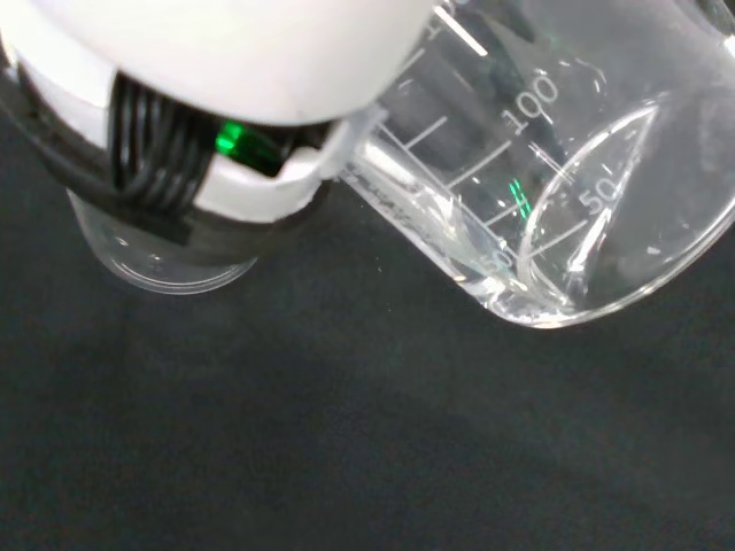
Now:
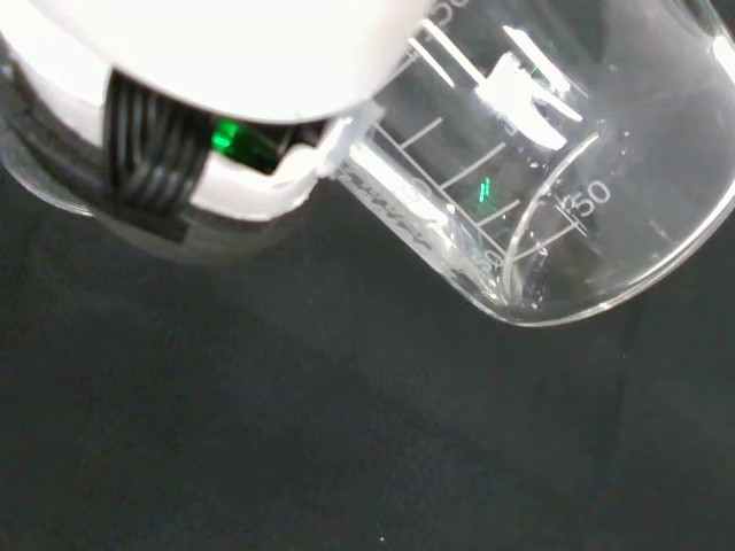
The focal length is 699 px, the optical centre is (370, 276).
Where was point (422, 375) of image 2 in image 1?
[530, 414]
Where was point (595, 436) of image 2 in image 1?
out of view
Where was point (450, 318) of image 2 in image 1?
[553, 350]
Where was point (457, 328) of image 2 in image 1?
[562, 360]
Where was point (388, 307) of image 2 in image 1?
[482, 346]
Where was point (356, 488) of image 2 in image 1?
[474, 541]
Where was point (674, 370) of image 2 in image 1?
out of view
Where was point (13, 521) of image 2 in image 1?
out of view
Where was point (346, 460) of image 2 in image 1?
[458, 512]
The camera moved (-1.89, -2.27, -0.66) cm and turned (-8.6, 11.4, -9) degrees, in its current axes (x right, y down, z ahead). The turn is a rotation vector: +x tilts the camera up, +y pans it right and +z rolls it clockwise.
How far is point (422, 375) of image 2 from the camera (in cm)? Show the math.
Match in image 1: (530, 414)
Lens distortion: small
With the camera's turn undone = (530, 414) rotated by (8.6, -11.4, 9) degrees = (372, 317)
Disparity in y = 317 - 375 = -58 px
Pixels from centre = 317 - 276 = 41 px
Depth = (focal length × move down - pixels from centre × move ahead) / disparity = (699 × (-2.27) - 41 × (-0.66)) / (-58) = (-1586.73 - (-27.06)) / (-58) = -1559.67 / (-58) = 26.9 cm
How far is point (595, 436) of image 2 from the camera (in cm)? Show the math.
Match in image 1: out of view, so can't triangulate
Depth ≈ 29.1 cm
